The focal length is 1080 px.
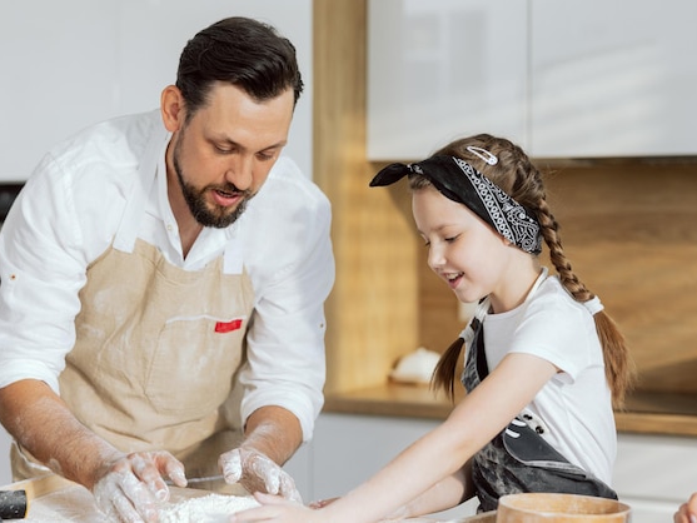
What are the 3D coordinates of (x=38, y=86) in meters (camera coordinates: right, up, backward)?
(-0.88, 0.49, -3.06)

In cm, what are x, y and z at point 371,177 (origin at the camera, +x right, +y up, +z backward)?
(6, 23, -301)

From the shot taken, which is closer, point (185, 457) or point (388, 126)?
point (185, 457)

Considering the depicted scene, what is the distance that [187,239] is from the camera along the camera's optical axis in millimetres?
1752

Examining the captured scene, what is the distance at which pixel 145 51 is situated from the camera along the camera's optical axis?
2.94 m

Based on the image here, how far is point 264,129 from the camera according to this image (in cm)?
155

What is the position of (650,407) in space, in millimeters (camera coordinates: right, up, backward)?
(727, -352, -2616)

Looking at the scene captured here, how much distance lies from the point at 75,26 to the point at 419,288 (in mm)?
1253

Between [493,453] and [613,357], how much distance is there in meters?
0.22

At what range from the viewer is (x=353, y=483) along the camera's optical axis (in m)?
2.73

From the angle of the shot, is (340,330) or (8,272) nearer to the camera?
(8,272)

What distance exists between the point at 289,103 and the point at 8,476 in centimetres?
185

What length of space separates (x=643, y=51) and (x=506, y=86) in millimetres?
347

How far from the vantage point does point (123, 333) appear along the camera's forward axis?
1.75m

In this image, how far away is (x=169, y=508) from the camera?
134 cm

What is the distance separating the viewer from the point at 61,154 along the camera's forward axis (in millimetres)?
1695

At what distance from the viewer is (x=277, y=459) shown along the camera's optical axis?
1618mm

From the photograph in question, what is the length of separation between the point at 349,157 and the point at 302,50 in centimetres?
31

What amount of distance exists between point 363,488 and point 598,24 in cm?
177

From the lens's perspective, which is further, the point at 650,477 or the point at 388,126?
the point at 388,126

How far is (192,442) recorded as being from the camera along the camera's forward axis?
1.84 metres

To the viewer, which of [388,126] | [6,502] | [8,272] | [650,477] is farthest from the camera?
[388,126]

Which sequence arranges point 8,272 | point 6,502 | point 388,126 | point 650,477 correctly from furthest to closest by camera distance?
1. point 388,126
2. point 650,477
3. point 8,272
4. point 6,502
